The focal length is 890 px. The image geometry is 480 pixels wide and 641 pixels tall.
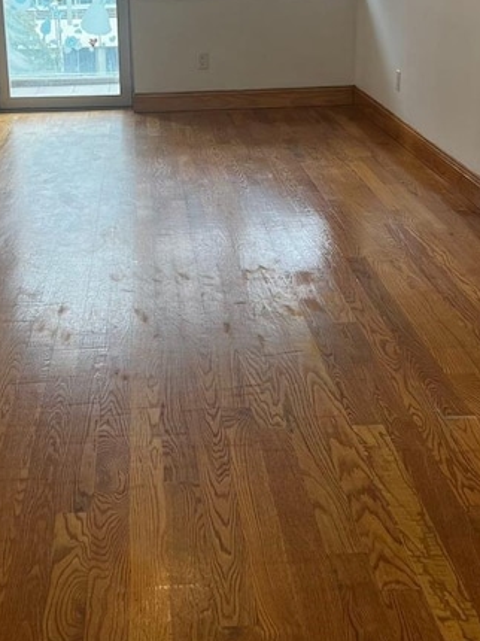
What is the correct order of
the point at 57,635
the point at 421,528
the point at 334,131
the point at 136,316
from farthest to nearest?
the point at 334,131 > the point at 136,316 > the point at 421,528 > the point at 57,635

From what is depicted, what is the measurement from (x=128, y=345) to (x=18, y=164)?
2.40 meters

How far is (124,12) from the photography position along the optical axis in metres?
5.85

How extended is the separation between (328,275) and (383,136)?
226 centimetres

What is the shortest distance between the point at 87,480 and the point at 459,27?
2917mm

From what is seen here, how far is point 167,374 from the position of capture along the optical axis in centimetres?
256

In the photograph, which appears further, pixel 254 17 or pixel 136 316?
pixel 254 17

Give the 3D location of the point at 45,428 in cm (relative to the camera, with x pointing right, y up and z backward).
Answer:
(-50, -27, -230)

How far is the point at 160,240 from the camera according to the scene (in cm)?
360

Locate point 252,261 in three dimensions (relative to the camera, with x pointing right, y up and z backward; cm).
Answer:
(5, 23, -338)

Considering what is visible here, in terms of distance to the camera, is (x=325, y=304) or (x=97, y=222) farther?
(x=97, y=222)

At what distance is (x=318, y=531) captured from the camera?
1945mm

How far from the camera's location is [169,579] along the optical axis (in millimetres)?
1805

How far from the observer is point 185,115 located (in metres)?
5.90

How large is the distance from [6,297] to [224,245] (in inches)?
36.3

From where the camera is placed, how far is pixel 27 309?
2.97 meters

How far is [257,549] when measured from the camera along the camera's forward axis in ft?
6.19

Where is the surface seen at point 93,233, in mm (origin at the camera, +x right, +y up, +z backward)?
(-617, 366, -3696)

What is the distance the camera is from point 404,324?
2.87 meters

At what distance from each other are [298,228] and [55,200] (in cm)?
120

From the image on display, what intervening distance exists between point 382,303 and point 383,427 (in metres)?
0.78

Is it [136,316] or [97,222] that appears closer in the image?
[136,316]

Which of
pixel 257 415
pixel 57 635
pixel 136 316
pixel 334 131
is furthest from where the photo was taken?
pixel 334 131
